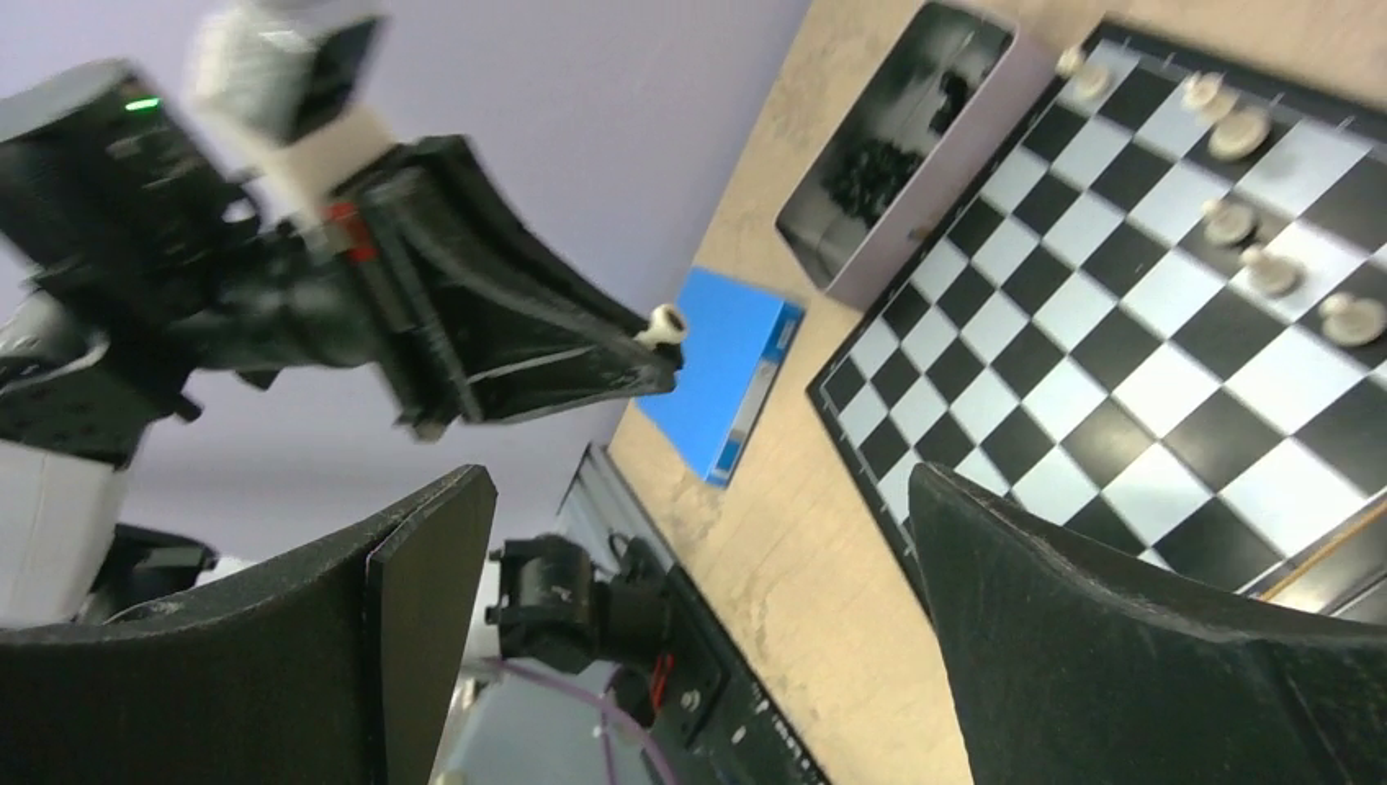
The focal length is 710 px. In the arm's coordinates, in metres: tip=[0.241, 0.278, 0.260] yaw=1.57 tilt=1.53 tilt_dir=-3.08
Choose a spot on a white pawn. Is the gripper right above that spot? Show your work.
White pawn: at (666, 331)
Where the gripper would land: (1225, 645)
Offset right in the picture ≈ -0.072 m
Offset up in the picture ≈ 0.105 m
Picture right, in the arm's axes = (cos(yaw), sin(yaw)) = (cos(1.57), sin(1.57)) = (0.001, 1.000)
Picture up, in the arm's axes = (-sin(yaw), cos(yaw)) = (-1.000, 0.001)
Move = offset right × picture right + offset up × picture up = -0.072 × (0.001, 1.000) + 0.105 × (-1.000, 0.001) = (-0.105, -0.072) m
Target = tip + move = (0.241, 0.278) + (-0.105, -0.072) = (0.136, 0.206) m
Distance to move = √((-0.105)² + (-0.072)²) = 0.127 m
Lined up (within 0.02 m)? 0.127 ≥ 0.02, so no
